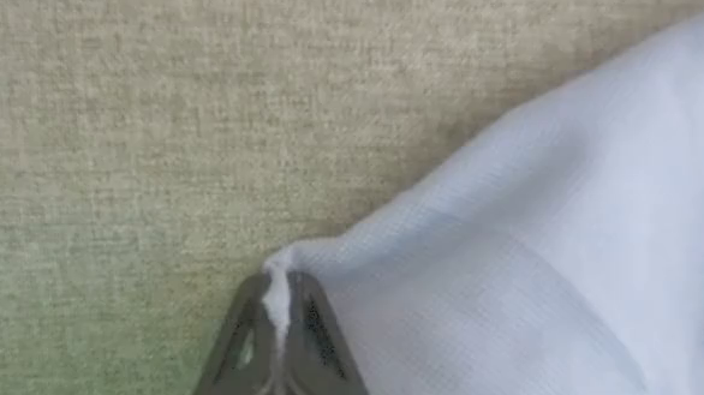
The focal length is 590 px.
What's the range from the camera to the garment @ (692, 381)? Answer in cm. 12.3 cm
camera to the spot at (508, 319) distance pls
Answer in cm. 10.2 cm
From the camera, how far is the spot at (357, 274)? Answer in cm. 10.3 cm
